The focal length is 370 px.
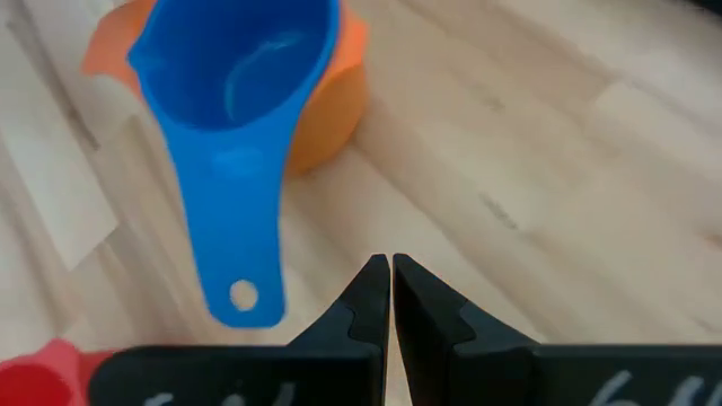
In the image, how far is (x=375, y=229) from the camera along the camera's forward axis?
0.158 m

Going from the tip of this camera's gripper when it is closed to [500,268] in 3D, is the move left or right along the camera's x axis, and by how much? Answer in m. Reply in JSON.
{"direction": "right", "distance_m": 0.045}

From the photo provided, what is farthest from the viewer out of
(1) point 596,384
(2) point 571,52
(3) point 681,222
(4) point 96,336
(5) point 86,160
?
(5) point 86,160

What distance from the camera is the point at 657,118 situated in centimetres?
13.8

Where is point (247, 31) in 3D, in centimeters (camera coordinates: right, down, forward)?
(-5.0, -8.0, 16.7)

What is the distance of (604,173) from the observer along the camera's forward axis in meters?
0.139

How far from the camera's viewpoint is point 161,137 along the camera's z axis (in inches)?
8.00

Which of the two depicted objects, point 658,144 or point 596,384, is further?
point 658,144

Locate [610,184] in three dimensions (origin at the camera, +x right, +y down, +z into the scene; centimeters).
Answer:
(9.6, -0.8, 13.7)

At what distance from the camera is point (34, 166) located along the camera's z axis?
22.7 centimetres

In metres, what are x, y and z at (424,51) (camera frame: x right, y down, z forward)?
(0.031, -0.072, 0.171)

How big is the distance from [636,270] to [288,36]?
0.566 feet

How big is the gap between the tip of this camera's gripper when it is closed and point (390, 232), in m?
0.048

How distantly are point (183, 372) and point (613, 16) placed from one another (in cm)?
19.4

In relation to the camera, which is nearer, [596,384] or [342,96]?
[596,384]

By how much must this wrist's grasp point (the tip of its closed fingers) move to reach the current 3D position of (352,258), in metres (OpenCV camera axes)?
(-0.013, 0.005, 0.049)

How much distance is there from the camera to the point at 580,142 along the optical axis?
143mm

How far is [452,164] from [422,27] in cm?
7.0

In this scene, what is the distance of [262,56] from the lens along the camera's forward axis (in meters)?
0.173

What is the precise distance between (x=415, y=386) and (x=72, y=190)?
230 millimetres

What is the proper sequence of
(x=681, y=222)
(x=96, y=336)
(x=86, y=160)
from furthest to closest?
(x=86, y=160), (x=96, y=336), (x=681, y=222)

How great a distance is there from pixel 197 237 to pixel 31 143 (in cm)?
20.1

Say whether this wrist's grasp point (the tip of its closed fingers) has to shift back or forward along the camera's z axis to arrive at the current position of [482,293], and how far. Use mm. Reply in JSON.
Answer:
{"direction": "forward", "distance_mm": 32}

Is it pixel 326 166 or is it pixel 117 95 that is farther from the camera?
pixel 117 95

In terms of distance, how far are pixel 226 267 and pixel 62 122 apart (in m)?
0.197

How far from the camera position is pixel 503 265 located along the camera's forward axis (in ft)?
0.463

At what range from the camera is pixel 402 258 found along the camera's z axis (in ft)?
0.337
